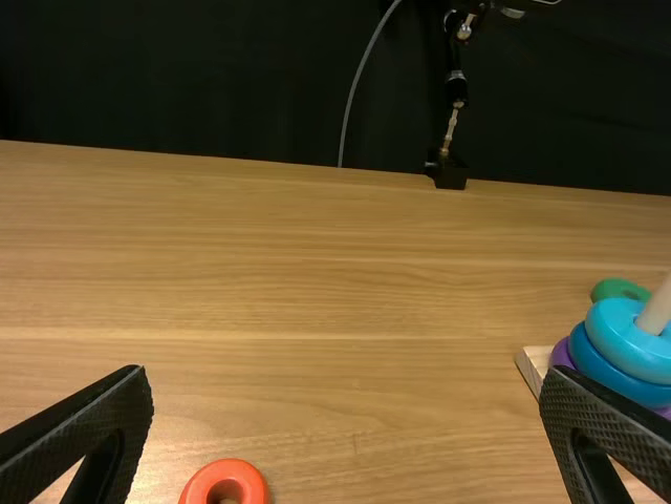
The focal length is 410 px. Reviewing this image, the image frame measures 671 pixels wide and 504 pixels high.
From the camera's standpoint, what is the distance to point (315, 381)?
281 mm

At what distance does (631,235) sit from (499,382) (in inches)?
15.76

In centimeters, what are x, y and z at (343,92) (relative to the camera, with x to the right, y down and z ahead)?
(0.7, -23.9, 62.5)

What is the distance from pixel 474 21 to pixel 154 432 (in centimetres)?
52.4

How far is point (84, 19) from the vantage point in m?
0.539

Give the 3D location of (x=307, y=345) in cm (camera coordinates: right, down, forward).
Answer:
(-2.3, 7.2, 30.8)

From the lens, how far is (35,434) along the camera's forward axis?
60mm

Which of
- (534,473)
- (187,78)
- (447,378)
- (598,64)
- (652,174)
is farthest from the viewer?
(652,174)

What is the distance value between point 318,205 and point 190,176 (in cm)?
16.9

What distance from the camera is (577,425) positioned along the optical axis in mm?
70

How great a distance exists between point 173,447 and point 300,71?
20.88 inches

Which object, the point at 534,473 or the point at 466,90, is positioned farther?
the point at 466,90

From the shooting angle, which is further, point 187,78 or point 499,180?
point 499,180

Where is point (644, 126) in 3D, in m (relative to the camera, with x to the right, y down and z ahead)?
(0.553, -0.224, 0.735)

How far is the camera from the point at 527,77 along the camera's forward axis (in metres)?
0.679

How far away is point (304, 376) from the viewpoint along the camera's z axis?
11.15 inches

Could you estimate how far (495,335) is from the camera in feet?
1.136

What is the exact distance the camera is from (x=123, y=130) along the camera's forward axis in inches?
24.34

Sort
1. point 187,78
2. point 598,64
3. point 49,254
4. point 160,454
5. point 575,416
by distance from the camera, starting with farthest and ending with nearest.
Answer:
point 598,64 → point 187,78 → point 49,254 → point 160,454 → point 575,416

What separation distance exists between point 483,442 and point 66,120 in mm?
680

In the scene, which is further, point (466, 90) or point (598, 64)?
point (598, 64)

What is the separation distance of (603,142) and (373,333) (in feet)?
2.215

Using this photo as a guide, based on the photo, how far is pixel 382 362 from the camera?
0.303m
